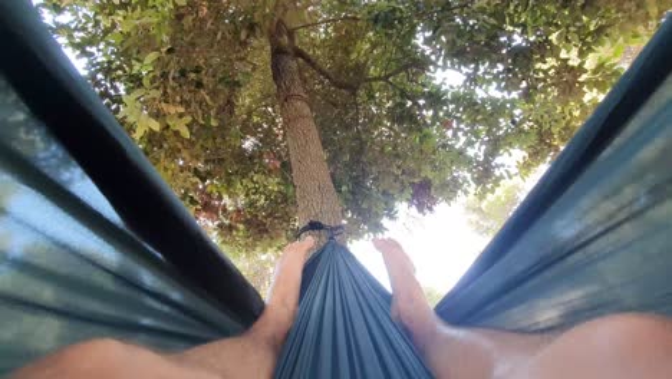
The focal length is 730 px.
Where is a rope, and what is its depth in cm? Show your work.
Pixel: (320, 227)
Endpoints: (300, 228), (343, 230)
Span in the image = sqrt((343 - 300)^2 + (230 - 228)^2) = 43 px
Physical span ≈ 27.4 cm
Distance = focal length * physical span / span in the image = 730 * 27.4 / 43 = 465.2 cm
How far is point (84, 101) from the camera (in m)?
2.957
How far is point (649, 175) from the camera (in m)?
3.019
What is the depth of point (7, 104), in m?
2.890
